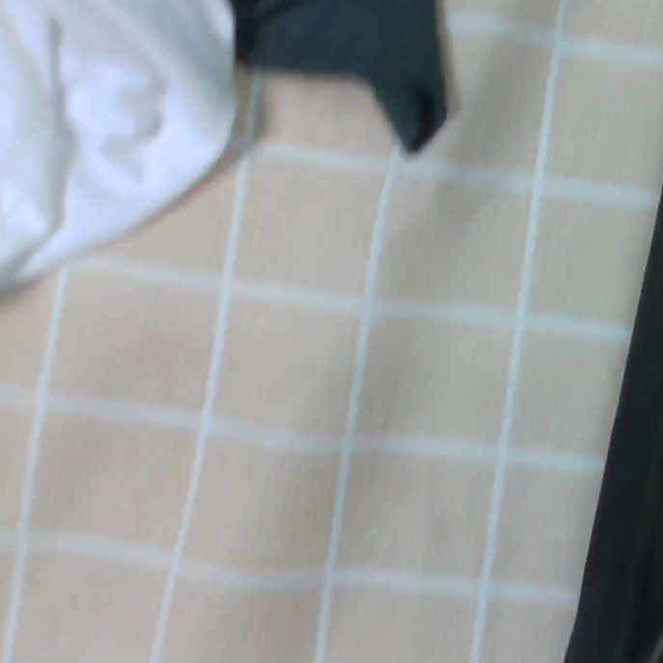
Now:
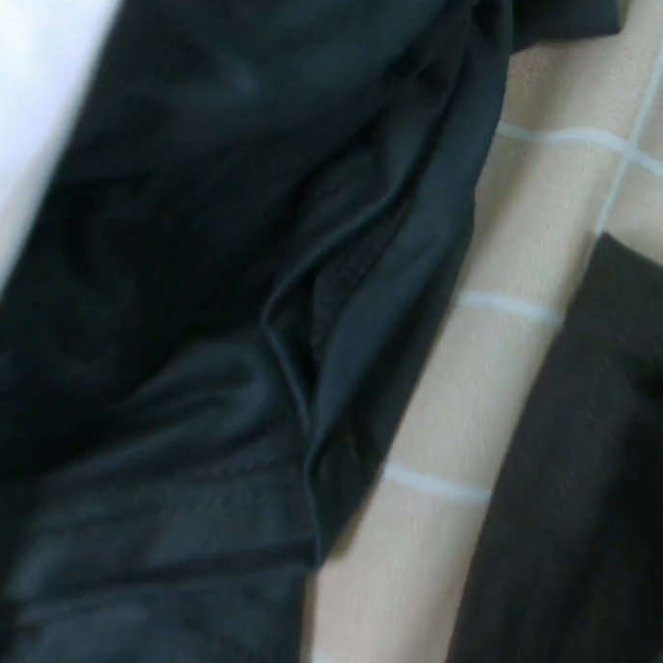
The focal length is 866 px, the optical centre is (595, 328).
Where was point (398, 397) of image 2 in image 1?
out of view
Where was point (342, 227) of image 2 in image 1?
out of view
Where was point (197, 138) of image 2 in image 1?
out of view
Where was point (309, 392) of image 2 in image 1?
out of view
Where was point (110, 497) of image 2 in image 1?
out of view
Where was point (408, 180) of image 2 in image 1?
out of view
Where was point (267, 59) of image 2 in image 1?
out of view
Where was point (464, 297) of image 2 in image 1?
out of view
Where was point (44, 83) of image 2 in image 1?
out of view
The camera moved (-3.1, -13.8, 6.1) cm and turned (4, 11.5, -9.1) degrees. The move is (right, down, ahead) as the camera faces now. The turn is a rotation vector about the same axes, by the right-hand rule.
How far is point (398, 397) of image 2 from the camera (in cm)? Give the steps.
Match in image 1: out of view, so can't triangulate
Depth by eye ≈ 18.1 cm
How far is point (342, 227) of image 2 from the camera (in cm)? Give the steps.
Match in image 1: out of view, so can't triangulate
Depth by eye ≈ 17.2 cm
